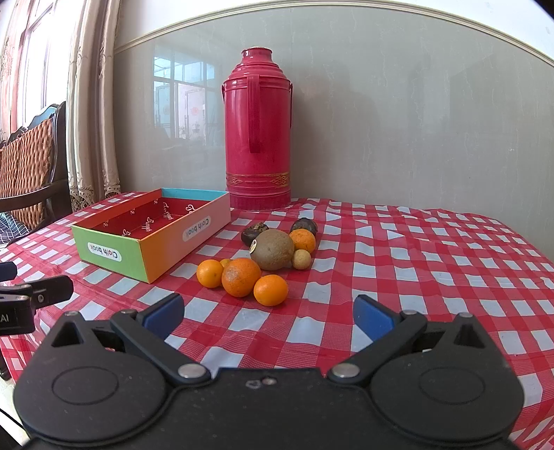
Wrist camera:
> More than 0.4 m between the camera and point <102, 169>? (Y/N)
Y
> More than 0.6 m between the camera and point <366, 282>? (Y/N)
N
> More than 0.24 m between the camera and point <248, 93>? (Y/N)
Y
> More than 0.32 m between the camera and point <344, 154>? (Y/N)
Y
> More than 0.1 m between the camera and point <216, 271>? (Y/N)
Y
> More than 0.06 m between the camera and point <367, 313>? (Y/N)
Y
